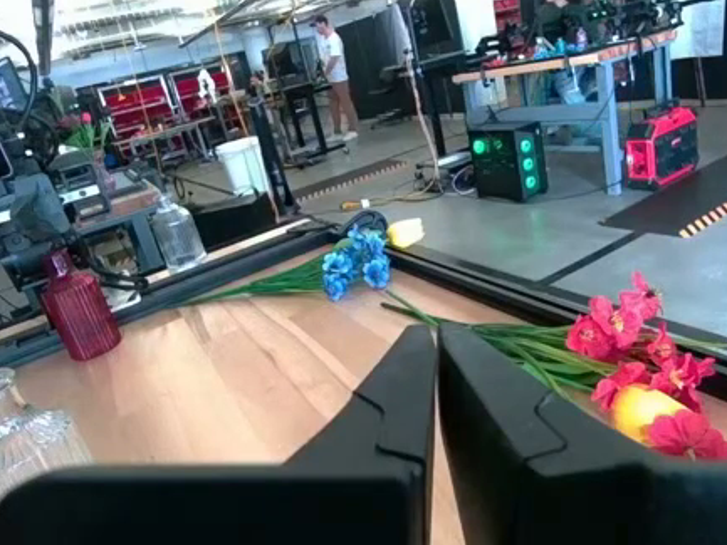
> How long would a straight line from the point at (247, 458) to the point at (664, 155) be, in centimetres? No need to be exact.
roughly 317 centimetres
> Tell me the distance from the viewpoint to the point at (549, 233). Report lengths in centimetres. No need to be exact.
roughly 263 centimetres
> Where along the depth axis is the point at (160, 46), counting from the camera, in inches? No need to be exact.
roughly 159 inches
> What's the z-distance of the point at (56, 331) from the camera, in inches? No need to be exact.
roughly 25 inches
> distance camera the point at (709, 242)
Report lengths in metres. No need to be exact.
roughly 2.19 metres
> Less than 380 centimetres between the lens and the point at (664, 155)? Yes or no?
yes
